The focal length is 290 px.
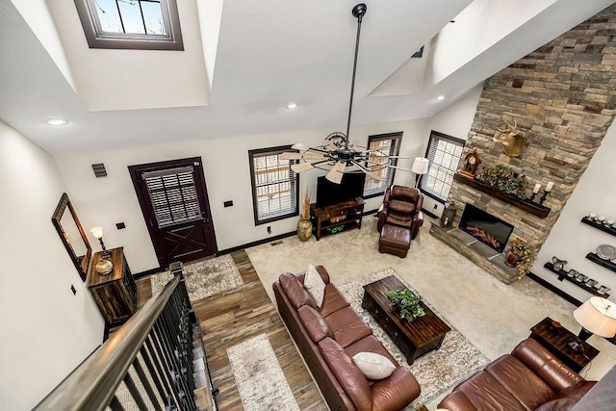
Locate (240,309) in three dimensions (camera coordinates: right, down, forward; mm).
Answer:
(-1098, 1682, 4707)

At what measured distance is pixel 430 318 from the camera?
406cm

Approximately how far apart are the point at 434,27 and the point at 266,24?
1.80 m

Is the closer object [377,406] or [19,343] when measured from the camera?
[19,343]

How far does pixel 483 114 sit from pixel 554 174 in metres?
1.67

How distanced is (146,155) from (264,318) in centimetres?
317

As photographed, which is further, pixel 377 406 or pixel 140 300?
pixel 140 300

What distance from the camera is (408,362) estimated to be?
3.94m

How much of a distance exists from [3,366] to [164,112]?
9.10ft

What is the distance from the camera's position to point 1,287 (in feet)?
7.13

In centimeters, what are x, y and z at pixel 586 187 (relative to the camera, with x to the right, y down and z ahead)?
(439, -29, 459)

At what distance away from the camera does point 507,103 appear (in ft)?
17.0

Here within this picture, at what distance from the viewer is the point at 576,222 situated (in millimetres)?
4781

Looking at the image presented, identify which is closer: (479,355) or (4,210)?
(4,210)

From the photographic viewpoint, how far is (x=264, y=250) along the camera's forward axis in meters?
6.12

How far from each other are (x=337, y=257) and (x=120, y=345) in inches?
208

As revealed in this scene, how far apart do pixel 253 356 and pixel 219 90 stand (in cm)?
345

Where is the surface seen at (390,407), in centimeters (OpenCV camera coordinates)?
(82, 201, 289)

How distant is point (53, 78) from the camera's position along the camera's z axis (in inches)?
100

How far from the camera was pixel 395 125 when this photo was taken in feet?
21.6

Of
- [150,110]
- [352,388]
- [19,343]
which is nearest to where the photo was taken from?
[19,343]

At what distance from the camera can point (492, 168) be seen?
5629mm

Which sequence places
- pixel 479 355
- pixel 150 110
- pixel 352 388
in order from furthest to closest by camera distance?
pixel 479 355 → pixel 150 110 → pixel 352 388
